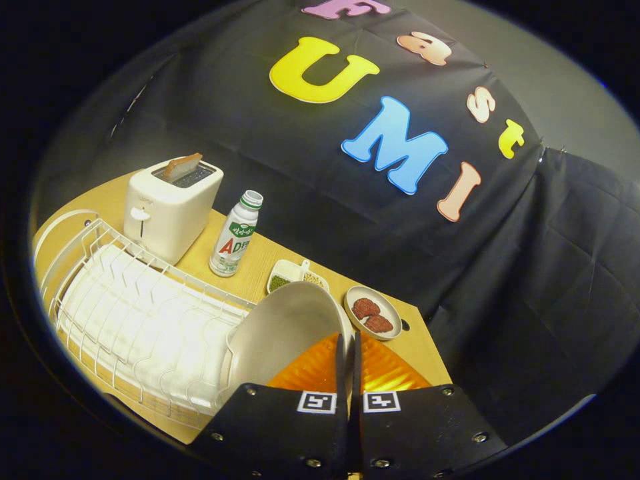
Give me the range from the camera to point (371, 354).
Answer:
Roughly 4.0 inches.
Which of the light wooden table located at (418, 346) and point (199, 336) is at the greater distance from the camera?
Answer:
The light wooden table located at (418, 346) is deeper.
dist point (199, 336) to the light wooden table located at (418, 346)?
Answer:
Around 22.6 inches, point to point.
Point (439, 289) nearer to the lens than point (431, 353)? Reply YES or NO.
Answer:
NO.
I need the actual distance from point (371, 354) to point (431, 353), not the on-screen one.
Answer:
About 24.0 inches.
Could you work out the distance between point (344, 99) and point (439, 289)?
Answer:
Roughly 41.4 inches.
